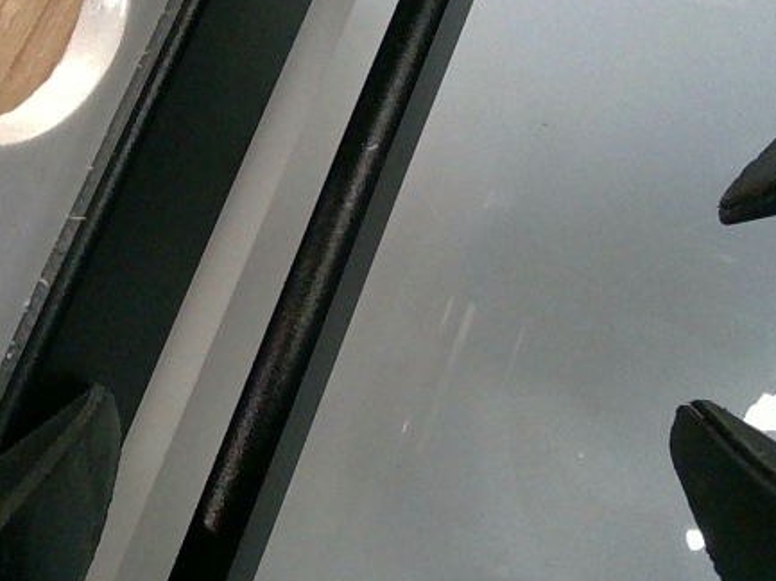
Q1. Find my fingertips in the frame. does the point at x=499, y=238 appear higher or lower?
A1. Higher

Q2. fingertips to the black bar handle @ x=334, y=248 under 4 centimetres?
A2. Yep

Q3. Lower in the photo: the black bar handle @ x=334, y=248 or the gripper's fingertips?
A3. The gripper's fingertips

